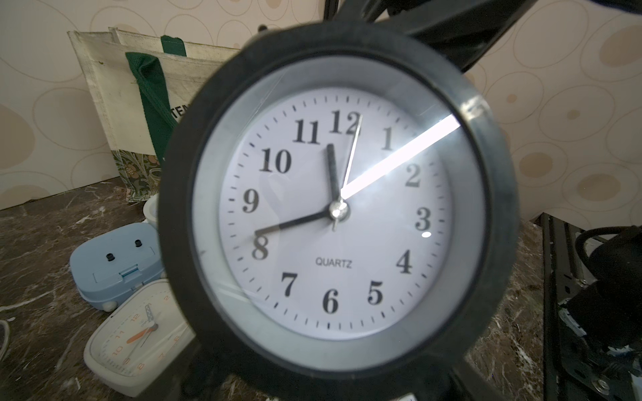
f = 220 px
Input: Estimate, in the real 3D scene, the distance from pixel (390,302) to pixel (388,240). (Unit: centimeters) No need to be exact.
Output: 2 centimeters
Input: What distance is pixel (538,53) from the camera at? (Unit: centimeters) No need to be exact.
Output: 46 centimeters
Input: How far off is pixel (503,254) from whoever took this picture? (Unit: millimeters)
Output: 63 millimeters
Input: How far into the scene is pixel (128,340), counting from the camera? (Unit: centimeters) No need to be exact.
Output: 22 centimeters
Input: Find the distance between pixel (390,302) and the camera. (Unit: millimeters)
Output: 72 millimeters
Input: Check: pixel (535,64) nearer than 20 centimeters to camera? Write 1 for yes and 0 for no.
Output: 0
